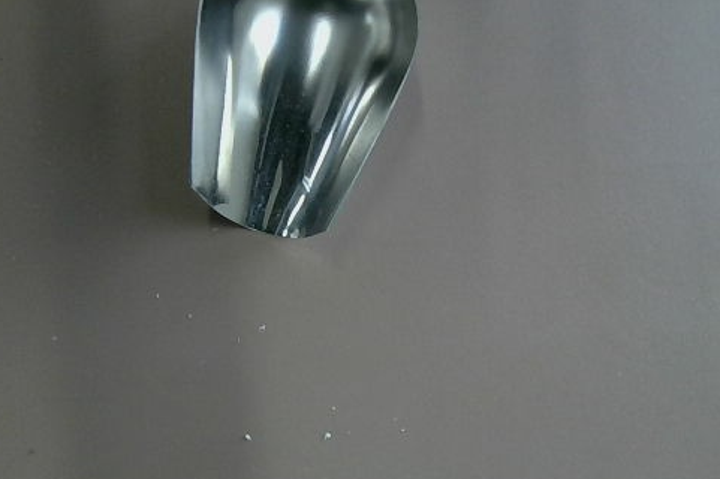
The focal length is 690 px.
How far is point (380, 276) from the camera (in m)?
0.35
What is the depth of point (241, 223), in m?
0.33
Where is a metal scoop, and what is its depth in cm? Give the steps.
Pixel: (304, 71)
Endpoints: (195, 57), (408, 68)
Size in the image = √((408 - 195)² + (68 - 57)²) = 213 px
Physical size ≈ 9.4 cm
Depth = focal length × physical size / size in the image = 690 × 9.4 / 213 = 30.5 cm
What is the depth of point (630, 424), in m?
0.36
